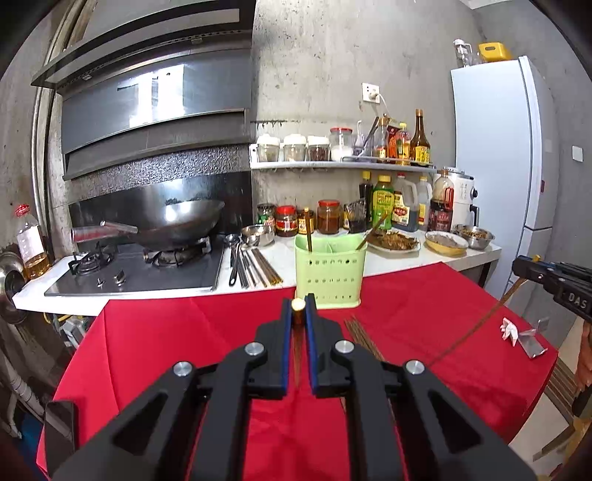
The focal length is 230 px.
Prompt: Say the depth of the surface at (279, 69). Measure in inches.
Response: 27.5

Prompt: Which sits further from the lens, the surface at (312, 315) or the surface at (407, 280)?
Response: surface at (407, 280)

Prompt: What distance is the surface at (121, 173) from the camera at, in inches?
Response: 28.1

Prompt: Order the surface at (259, 121) and the surface at (212, 285) by distance to the camera: which is closest?
Response: surface at (212, 285)

Prompt: From where this photo was taken, how far away is the surface at (441, 192), in inches?
Response: 32.0

Prompt: What's the spatial distance between the surface at (279, 69) and the surface at (259, 121), in inches?
Response: 9.6

